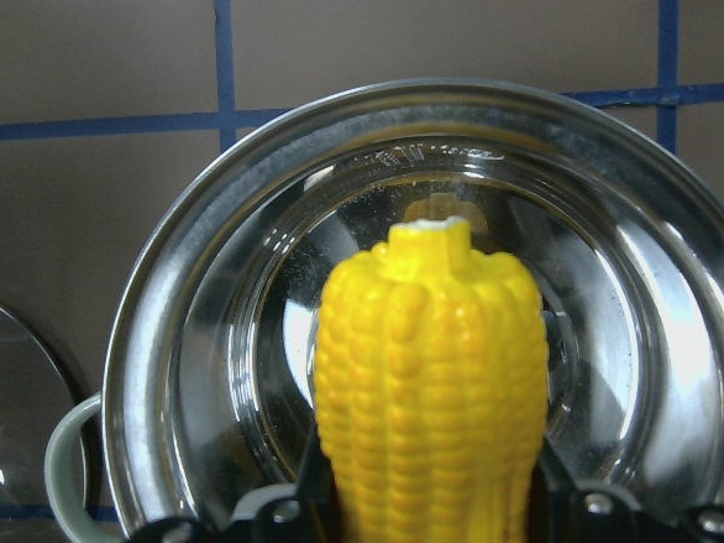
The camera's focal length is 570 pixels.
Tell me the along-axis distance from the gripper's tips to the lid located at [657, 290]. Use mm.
65
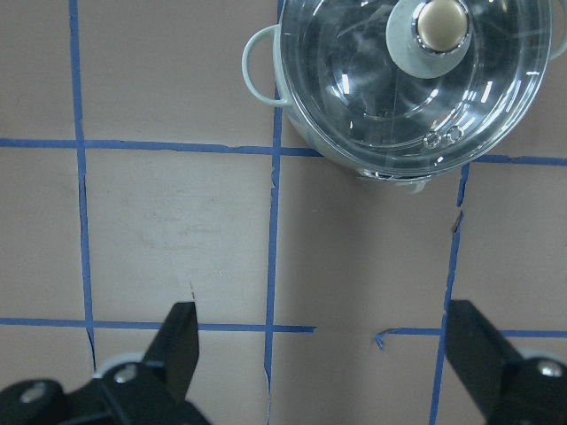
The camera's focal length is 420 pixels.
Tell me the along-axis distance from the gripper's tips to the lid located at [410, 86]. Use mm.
325
